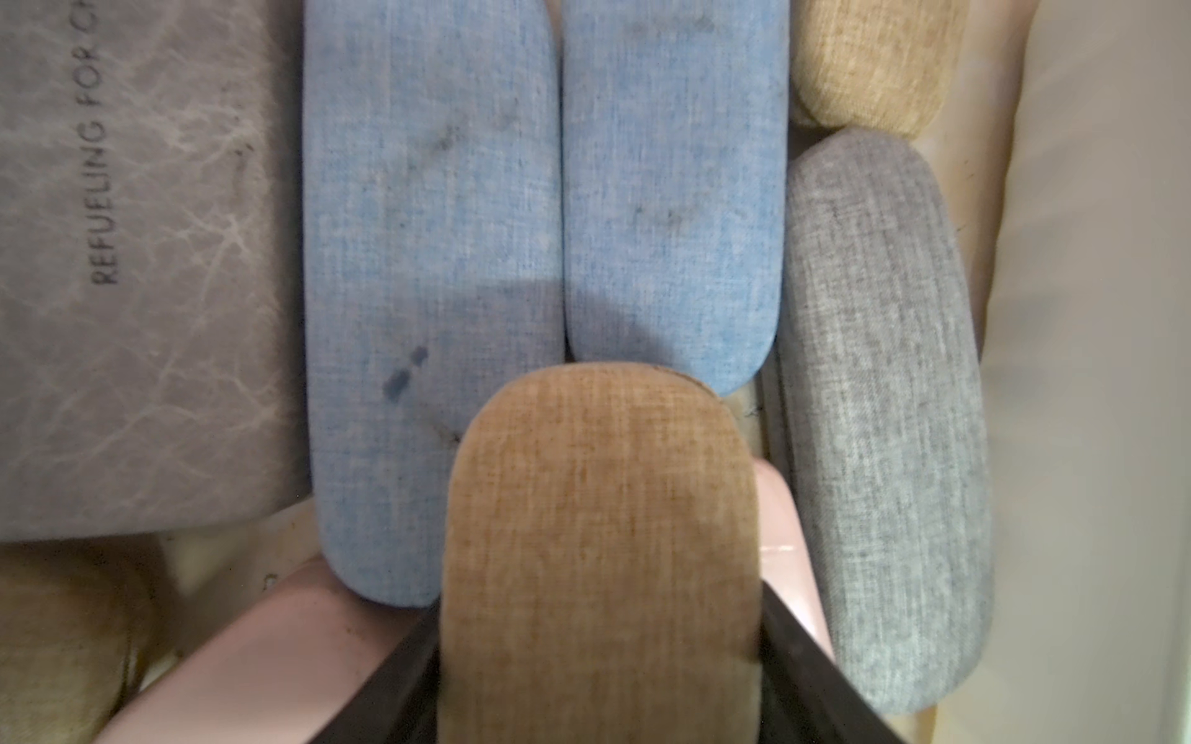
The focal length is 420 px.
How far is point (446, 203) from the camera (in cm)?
9.5
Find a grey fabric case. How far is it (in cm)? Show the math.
Position in the image: (889, 418)
Edges: (842, 132), (910, 711)
Span in pixels = √((910 - 842)² + (711 - 132)²) = 583 px
Real span ≈ 15.8 cm
Distance = focal length · real span / span in pixels = 420 · 15.8 / 583 = 11.4 cm
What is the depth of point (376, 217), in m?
0.09
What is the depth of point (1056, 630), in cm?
11.8
